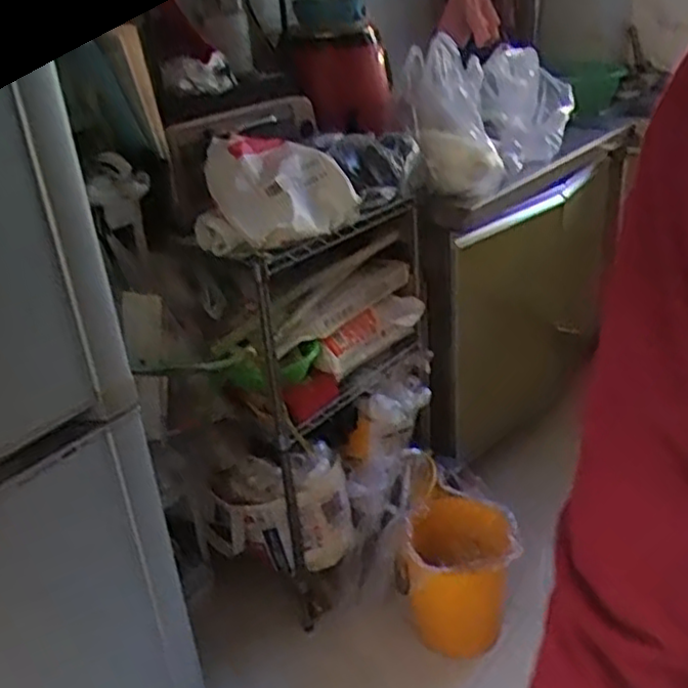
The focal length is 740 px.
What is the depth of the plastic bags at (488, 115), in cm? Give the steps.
Edge pixels: (402, 96), (574, 96)
Actual span ≈ 31.5 cm
Span in the image = 574 − 402 = 172 px
Distance = focal length × actual span ÷ span in the image = 740 × 31.5 ÷ 172 = 135.5 cm
